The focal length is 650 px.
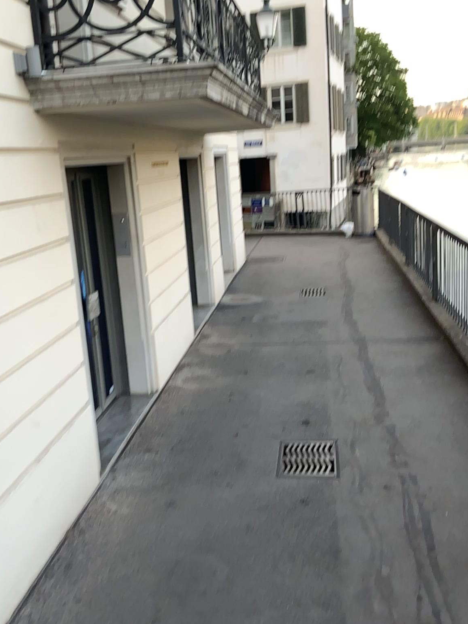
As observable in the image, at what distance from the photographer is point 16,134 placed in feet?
11.2

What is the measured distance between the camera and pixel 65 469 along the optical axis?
393 centimetres

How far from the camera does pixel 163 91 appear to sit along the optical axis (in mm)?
3640

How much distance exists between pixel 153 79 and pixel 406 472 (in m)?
2.91

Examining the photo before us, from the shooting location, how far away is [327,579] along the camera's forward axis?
10.8 feet

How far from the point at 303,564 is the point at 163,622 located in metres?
0.79

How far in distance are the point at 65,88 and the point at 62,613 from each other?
270 centimetres

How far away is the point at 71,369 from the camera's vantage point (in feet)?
13.4

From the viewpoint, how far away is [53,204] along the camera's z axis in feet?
12.9

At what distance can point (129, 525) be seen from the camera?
12.8 ft

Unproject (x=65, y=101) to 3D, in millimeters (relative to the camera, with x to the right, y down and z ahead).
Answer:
(-943, -1181, 3591)

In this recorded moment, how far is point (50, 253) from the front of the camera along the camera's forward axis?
384 cm

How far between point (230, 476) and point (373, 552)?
121cm

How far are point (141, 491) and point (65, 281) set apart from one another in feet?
4.76

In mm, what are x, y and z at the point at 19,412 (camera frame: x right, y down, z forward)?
(-1104, 514, 3367)

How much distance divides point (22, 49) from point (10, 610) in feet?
9.50

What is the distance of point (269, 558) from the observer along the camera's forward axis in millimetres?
3501

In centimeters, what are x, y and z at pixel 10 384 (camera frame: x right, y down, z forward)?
(-113, 36, 329)
